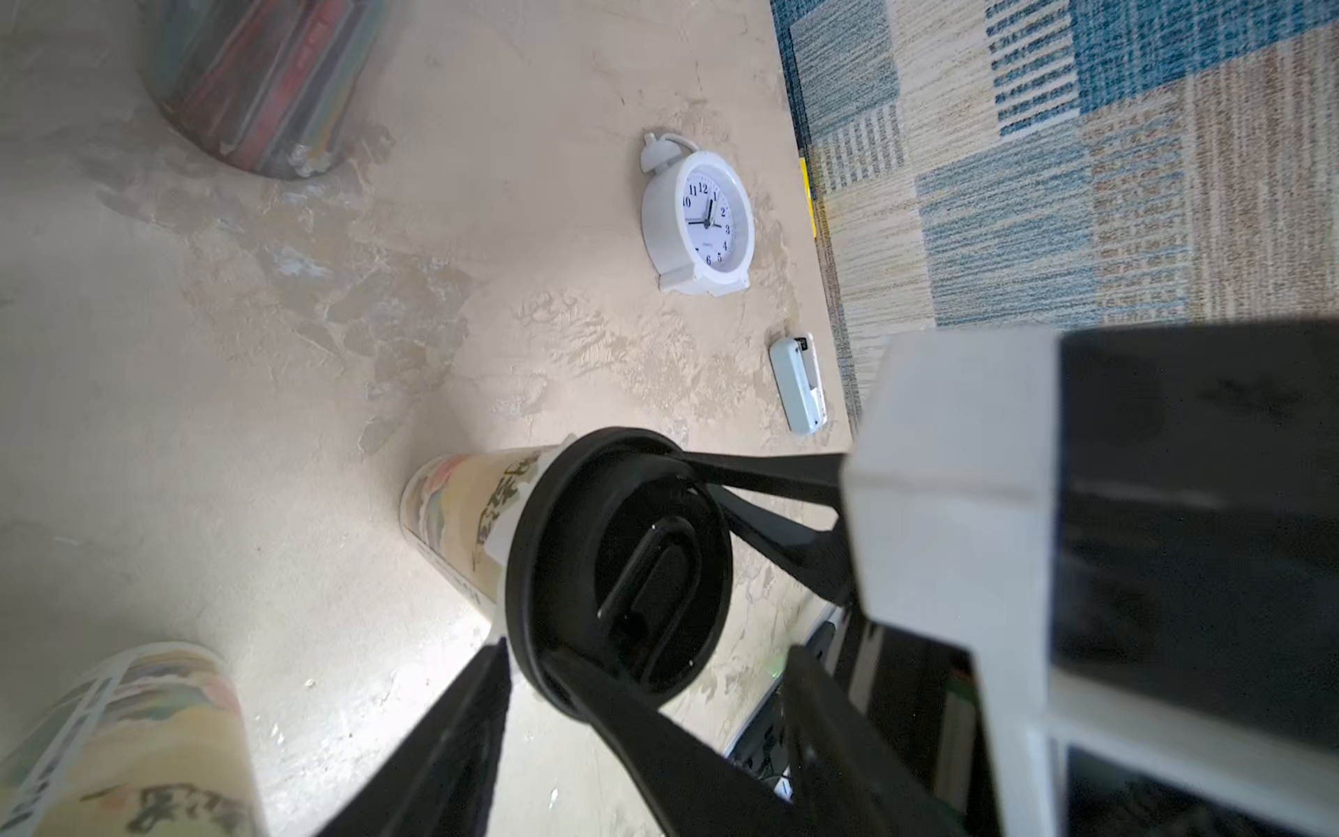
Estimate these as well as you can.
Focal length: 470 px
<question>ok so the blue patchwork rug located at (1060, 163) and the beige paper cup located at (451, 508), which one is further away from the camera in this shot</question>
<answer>blue patchwork rug</answer>
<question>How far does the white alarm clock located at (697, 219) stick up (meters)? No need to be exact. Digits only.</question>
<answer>0.04</answer>
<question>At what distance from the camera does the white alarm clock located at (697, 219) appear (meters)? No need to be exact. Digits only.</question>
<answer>0.40</answer>
